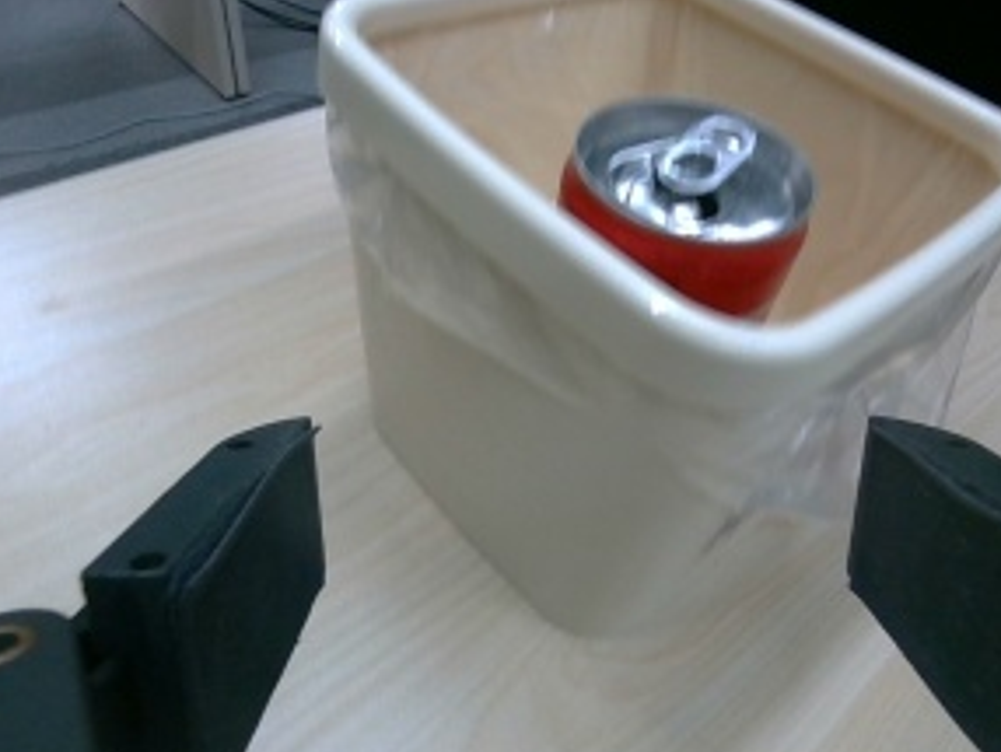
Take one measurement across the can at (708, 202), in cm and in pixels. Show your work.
Real size ≈ 5.3 cm
Edge pixels: (577, 137), (800, 248)
Size in the image = √((800 - 577)² + (248 - 137)²) = 249 px
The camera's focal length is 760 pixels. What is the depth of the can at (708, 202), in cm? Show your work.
Distance from the camera = focal length × real size / size in the image = 760 × 5.3 / 249 = 16.2 cm
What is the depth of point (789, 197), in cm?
16.2
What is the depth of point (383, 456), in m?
0.29
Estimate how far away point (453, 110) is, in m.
0.24
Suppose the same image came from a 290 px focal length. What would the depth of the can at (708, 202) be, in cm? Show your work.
Distance from the camera = focal length × real size / size in the image = 290 × 5.3 / 249 = 6.2 cm
